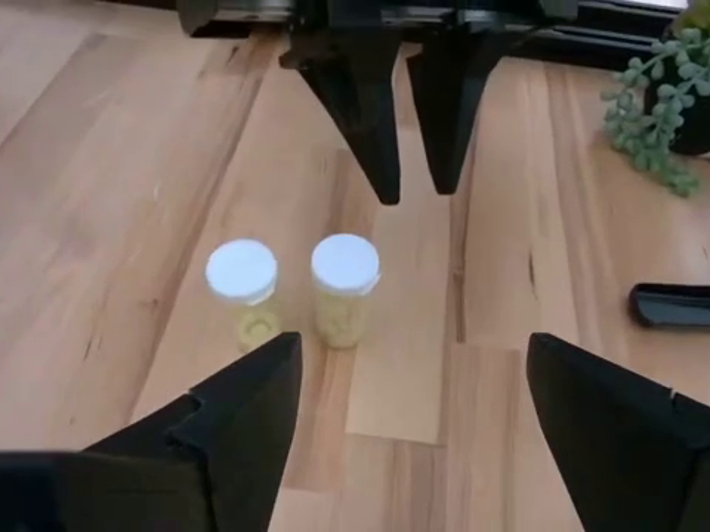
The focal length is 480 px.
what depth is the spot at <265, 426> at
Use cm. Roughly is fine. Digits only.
8
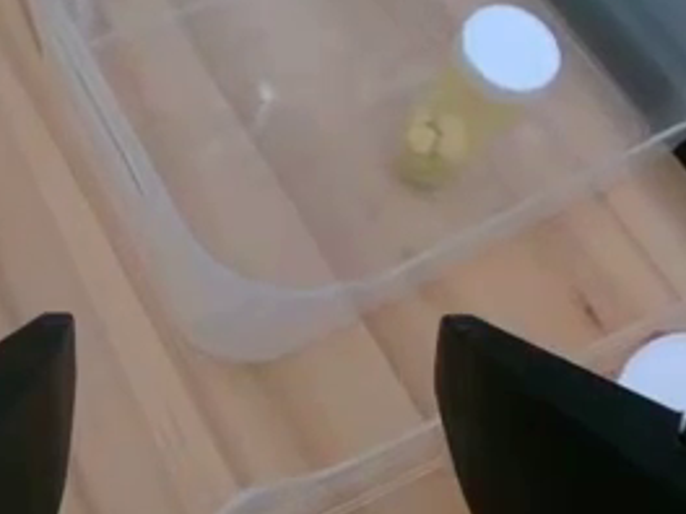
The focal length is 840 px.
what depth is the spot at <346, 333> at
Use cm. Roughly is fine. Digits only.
26
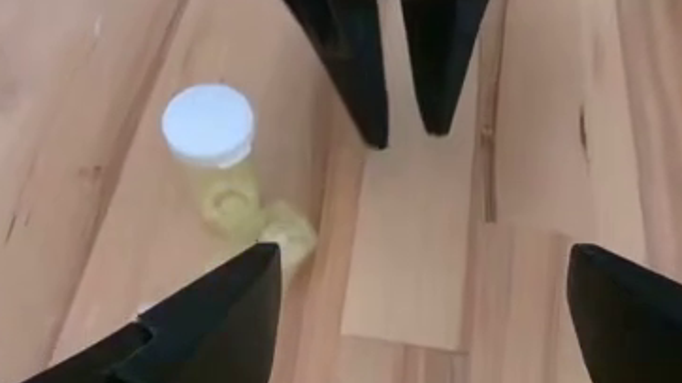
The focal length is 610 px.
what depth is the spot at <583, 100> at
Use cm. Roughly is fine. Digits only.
26
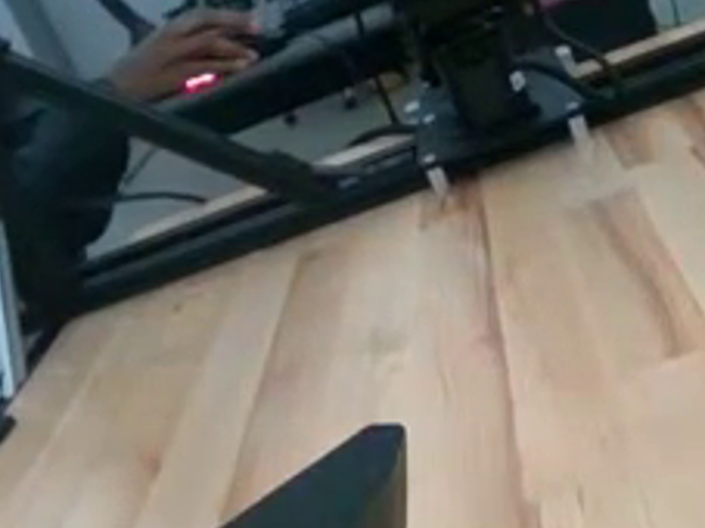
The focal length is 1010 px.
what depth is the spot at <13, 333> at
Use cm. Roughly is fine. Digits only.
73
